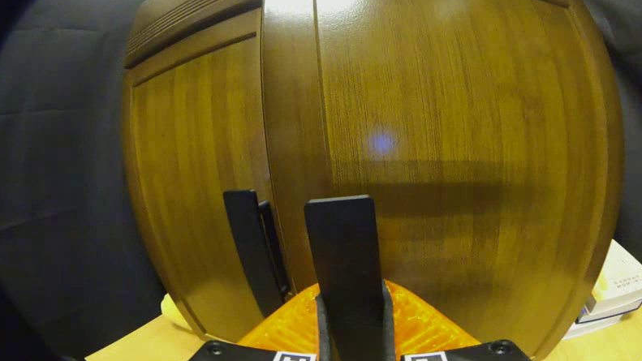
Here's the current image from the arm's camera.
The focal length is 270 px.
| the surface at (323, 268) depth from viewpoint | 12.7 centimeters. |
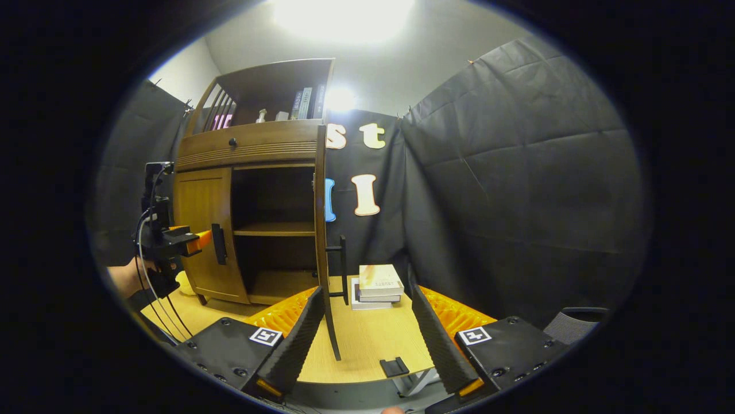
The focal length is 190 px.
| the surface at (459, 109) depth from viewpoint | 67.2 centimeters. |
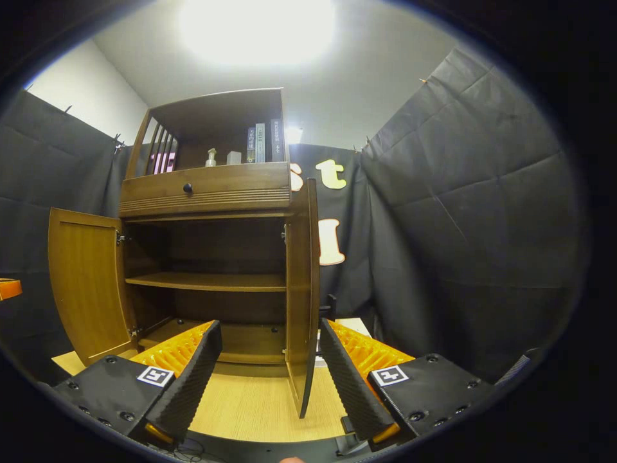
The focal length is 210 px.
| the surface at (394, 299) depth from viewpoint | 97.8 centimeters. |
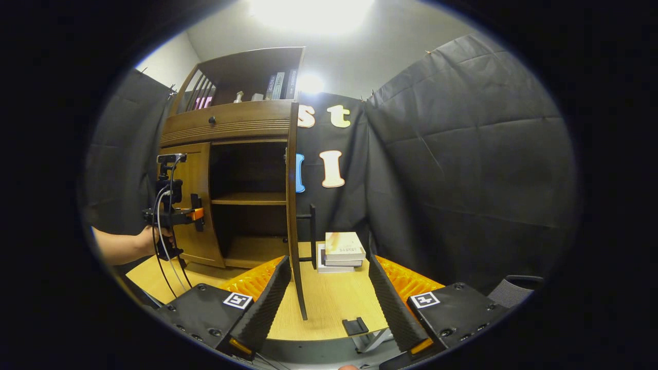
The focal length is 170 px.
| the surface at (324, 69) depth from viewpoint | 124.5 centimeters. |
